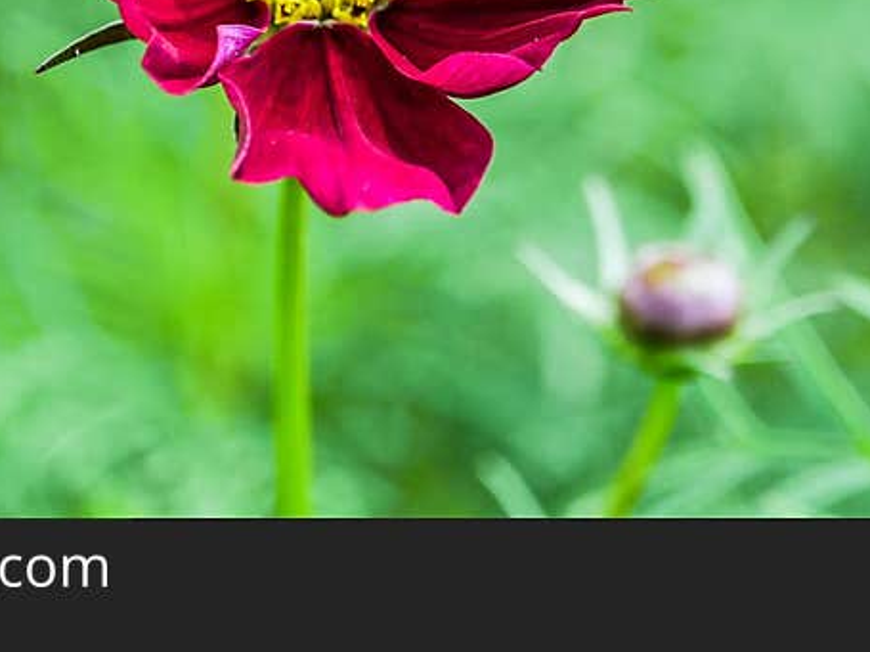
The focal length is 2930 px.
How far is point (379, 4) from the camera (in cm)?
23.2
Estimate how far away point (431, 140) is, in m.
0.21
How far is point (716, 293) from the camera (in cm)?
23.3
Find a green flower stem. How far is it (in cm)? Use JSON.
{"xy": [291, 358], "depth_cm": 21.1}
